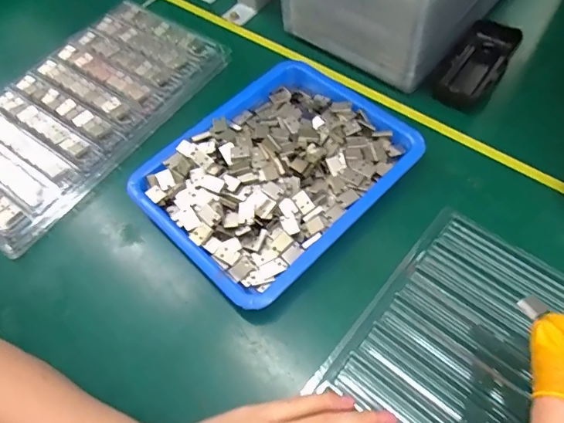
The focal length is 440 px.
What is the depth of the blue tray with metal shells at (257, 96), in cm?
38.5
